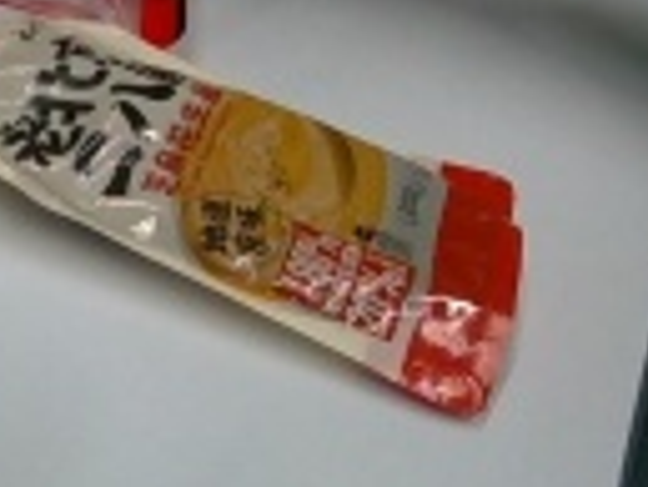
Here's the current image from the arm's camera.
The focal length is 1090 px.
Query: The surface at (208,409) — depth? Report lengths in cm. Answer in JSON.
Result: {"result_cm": 22.5}
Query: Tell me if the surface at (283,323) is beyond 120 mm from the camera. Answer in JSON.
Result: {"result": true}
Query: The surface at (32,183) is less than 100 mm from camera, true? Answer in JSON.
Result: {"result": false}
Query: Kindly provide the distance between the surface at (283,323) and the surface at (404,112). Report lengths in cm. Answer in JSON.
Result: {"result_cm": 12.9}
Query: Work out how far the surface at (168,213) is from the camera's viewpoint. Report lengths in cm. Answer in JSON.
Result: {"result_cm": 25.5}
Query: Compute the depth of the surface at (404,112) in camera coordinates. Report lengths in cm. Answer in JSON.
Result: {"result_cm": 35.6}
